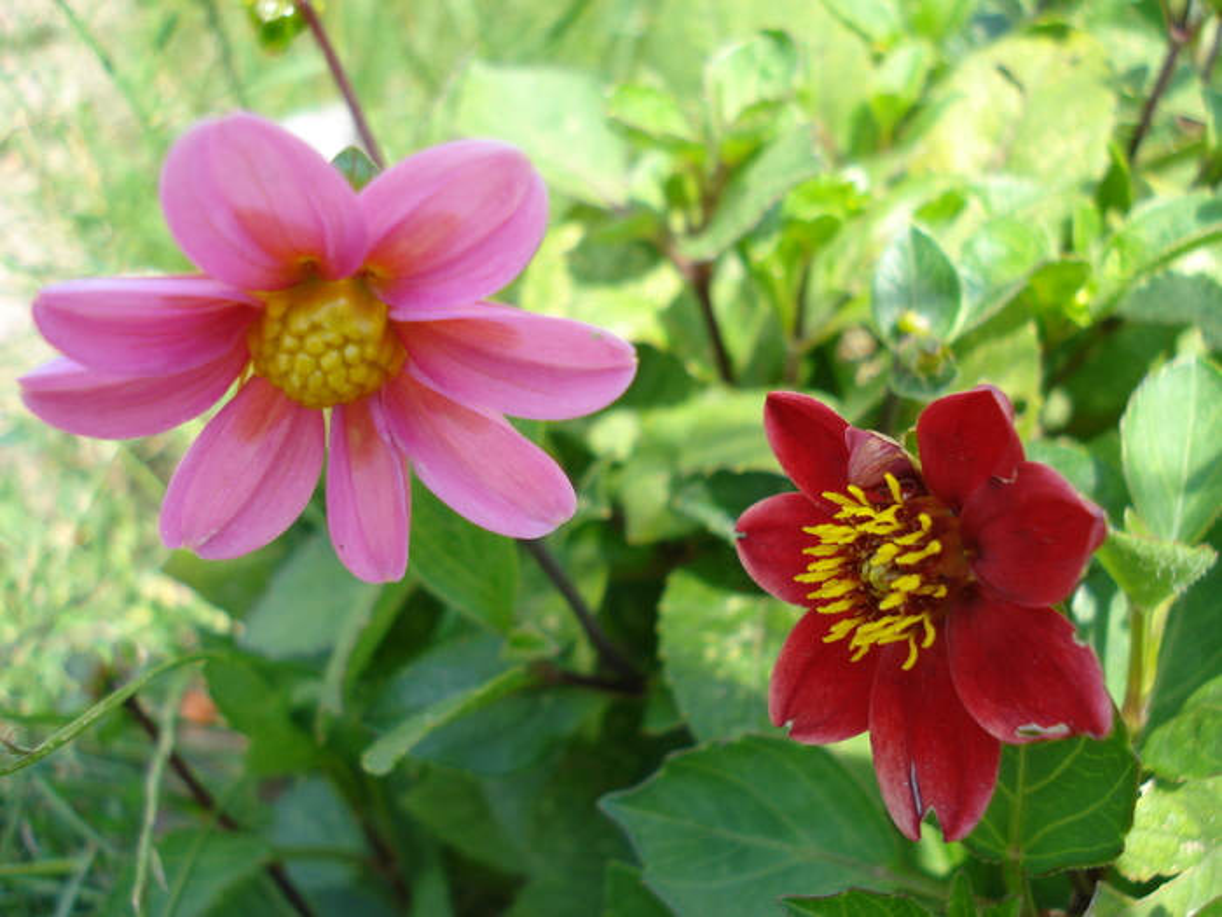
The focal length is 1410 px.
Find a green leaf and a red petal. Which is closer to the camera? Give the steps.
Green leaf: pixel (1023, 110), depth: about 25.4 cm
Red petal: pixel (929, 744), depth: about 16.4 cm
Depths: 16.4 < 25.4
Closer: red petal
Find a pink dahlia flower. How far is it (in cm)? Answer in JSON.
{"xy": [330, 344], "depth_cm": 17.3}
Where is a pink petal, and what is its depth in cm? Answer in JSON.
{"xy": [519, 362], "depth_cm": 17.3}
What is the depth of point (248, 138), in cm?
15.1
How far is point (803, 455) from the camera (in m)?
0.172
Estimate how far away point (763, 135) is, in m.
0.241
